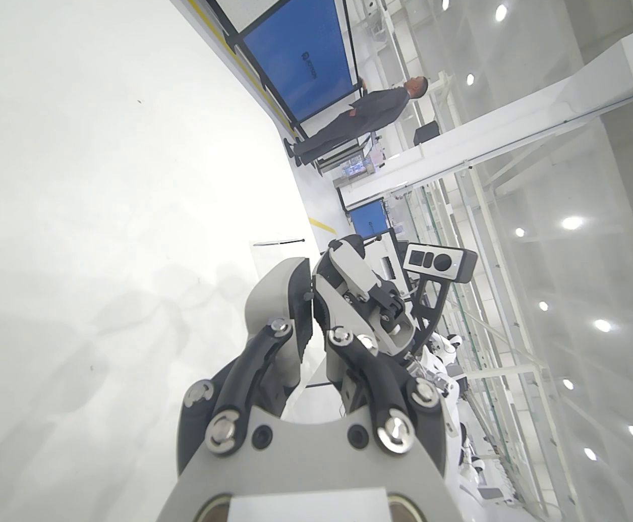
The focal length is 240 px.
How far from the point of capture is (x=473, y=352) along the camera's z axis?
12.871 feet

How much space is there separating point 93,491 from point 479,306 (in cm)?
481.8

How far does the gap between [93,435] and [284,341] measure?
12.5cm

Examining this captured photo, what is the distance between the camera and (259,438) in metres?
0.06

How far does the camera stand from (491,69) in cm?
275.0

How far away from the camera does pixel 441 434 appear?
0.201 ft

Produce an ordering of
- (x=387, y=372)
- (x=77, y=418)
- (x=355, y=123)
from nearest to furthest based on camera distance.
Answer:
(x=387, y=372), (x=77, y=418), (x=355, y=123)

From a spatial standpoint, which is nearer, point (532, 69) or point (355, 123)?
point (355, 123)

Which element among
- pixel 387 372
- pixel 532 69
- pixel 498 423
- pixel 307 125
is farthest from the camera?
pixel 498 423

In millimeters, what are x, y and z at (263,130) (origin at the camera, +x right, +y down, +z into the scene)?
(-116, -284, 517)

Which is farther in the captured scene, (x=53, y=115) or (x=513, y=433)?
(x=513, y=433)

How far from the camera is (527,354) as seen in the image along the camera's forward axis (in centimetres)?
334.4

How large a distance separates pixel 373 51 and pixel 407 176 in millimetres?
2263

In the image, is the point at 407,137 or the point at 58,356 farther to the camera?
the point at 407,137

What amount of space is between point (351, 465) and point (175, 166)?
0.28 meters

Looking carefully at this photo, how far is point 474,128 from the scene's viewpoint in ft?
7.60

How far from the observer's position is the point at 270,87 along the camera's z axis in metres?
2.35

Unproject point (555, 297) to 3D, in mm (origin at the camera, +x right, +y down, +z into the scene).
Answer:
(2974, 443, 2866)

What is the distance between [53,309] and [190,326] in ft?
0.30

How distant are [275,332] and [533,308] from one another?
175.22 inches

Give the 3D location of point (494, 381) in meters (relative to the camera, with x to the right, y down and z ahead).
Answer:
(2.904, 1.957, 3.715)

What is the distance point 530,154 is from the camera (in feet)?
8.87

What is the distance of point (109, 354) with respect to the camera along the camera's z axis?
0.431 ft
